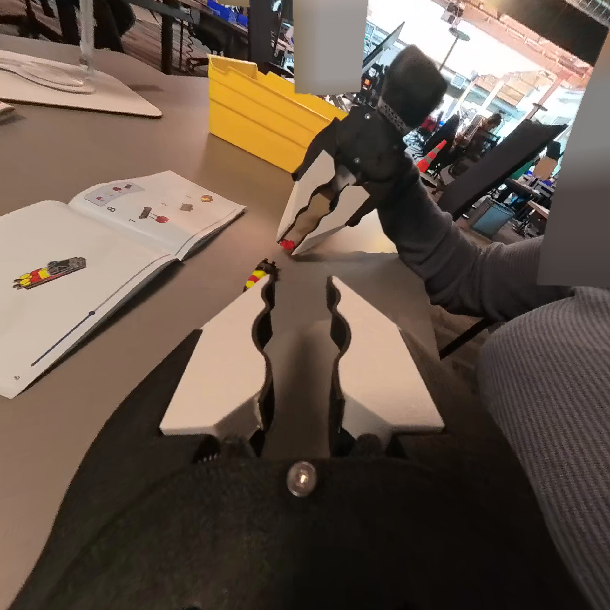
**Estimate the camera's range to the spot at pixel (177, 130). Give it in m. No need to be exact.**
0.41 m

**Estimate, in the real 3D scene, the distance from the spot at pixel (145, 182) to the spot at pixel (89, 228). Give it in m. No need to be exact.**
0.11 m

**What depth does the camera see the spot at pixel (490, 431) at? Give it in m. No need to be exact.**
0.06 m

**How much distance lies between the spot at pixel (566, 474) and the spot at pixel (177, 130), point to point? Give it in m. No need to be exact.**
0.59 m

**Report the point-to-point distance between the spot at pixel (103, 7) and the spot at pixel (490, 431). Give it in m. No need to be exact.**
3.42 m

**Please report how much more distance separates the camera from the spot at pixel (308, 126) than from the spot at pixel (566, 474). Give it in m. No need to be exact.**
0.26 m

**Find the depth of the spot at pixel (103, 7). Give it in m. No need to be exact.**
1.98 m

